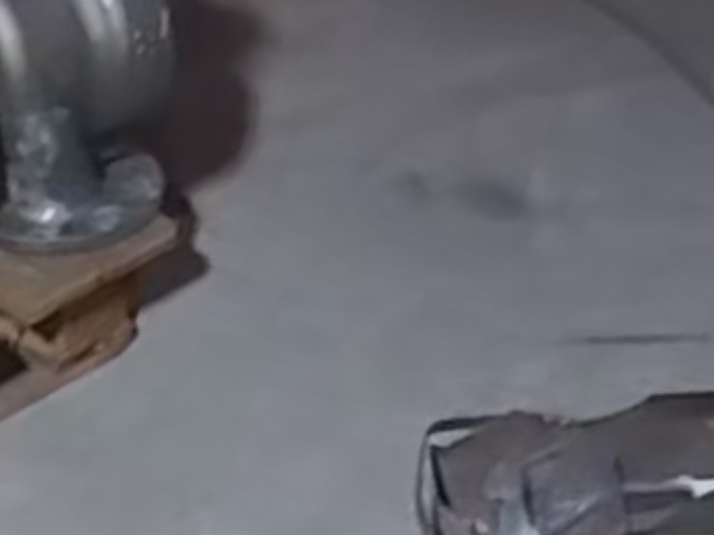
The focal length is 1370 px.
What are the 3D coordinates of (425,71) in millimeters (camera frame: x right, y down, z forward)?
(92, -266, 1876)

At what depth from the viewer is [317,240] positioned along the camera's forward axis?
159.6cm

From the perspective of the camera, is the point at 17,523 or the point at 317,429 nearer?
the point at 17,523

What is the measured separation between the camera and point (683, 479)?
119.2cm

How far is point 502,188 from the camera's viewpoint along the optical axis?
5.617 feet

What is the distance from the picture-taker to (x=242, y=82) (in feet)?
6.08

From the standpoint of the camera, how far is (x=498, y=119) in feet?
5.88

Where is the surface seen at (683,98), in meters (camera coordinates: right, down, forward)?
(0.422, -0.220, 1.834)

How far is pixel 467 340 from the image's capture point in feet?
4.84

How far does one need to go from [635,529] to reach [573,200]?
2.177 ft

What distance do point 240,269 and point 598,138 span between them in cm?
52.7

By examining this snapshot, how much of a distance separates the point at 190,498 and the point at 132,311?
301 millimetres

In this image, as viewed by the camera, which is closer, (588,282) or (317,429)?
(317,429)

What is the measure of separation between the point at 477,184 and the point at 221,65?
1.387 ft

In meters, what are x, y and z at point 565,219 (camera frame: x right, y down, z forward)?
(0.247, -0.058, 1.681)

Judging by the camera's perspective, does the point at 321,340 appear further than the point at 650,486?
Yes

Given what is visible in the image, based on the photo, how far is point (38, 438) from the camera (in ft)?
4.28

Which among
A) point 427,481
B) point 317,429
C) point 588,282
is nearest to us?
point 427,481

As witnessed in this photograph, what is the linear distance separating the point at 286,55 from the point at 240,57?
6.8 centimetres

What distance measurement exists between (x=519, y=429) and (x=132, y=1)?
0.52 meters

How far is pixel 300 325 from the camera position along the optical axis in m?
1.46

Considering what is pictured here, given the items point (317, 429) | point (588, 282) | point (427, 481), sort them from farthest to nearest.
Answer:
point (588, 282) > point (317, 429) > point (427, 481)

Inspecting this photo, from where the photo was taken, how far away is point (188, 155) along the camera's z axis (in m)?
1.71
